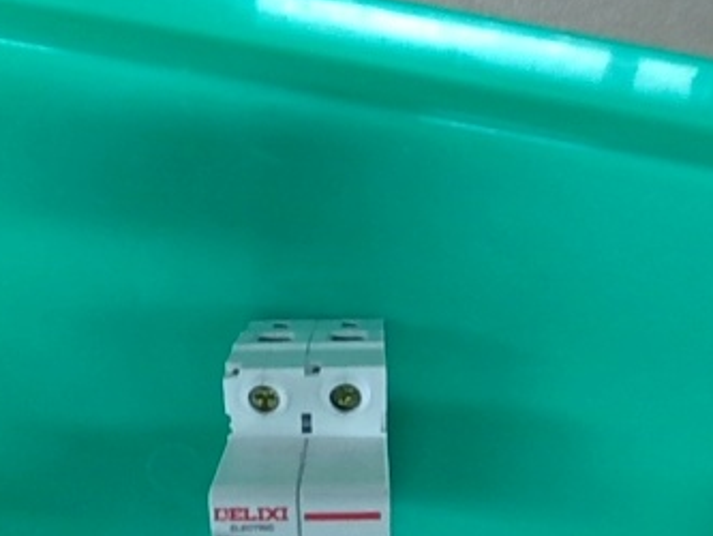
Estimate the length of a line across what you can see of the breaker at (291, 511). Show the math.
Real size ≈ 3.5 cm
Edges: (210, 513), (388, 509)
Size in the image = √((388 - 210)² + (513 - 509)²) = 178 px
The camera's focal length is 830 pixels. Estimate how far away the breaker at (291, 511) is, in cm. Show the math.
Depth = focal length · real size / size in the image = 830 · 3.5 / 178 = 16.3 cm
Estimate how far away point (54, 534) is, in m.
0.24
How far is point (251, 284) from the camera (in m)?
0.22
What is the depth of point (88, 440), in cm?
23.0
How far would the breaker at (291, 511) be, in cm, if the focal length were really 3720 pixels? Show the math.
Depth = focal length · real size / size in the image = 3720 · 3.5 / 178 = 73.1 cm
